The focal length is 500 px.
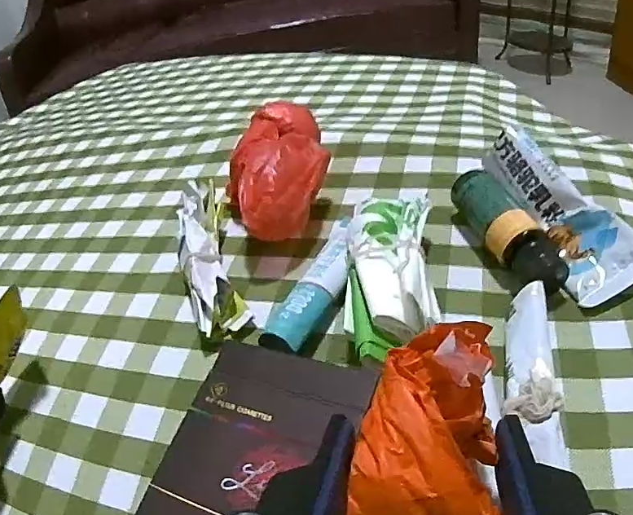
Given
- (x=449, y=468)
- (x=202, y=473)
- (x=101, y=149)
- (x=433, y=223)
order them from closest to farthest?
(x=449, y=468)
(x=202, y=473)
(x=433, y=223)
(x=101, y=149)

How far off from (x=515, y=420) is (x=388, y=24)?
1.808 metres

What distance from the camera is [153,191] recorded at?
0.299 m

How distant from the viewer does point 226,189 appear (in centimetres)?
26.5

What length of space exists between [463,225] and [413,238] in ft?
0.164

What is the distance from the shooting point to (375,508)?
9.6 cm

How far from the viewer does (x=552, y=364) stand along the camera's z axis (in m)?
0.143

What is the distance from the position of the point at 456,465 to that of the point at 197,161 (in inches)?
10.52

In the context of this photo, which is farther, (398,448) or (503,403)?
(503,403)

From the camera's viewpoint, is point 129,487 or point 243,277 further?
point 243,277

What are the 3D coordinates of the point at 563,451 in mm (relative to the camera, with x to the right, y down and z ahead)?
(69, 55, 124)

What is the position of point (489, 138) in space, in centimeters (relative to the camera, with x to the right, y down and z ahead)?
(10.1, -7.3, 28.4)

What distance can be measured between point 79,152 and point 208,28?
1.507 m

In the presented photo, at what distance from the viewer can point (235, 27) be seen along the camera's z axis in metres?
1.639

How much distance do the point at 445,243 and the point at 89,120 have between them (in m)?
0.402

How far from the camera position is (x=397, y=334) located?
0.516 ft

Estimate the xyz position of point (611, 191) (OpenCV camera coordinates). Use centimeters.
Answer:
(14.6, -3.7, 22.2)

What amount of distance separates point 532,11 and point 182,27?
4.649 feet

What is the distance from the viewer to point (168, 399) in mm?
177

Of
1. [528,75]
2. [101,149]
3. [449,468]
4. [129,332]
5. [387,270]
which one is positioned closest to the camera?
[449,468]

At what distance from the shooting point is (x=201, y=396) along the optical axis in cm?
14.7

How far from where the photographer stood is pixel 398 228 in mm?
191

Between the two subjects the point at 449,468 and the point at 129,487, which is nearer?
the point at 449,468
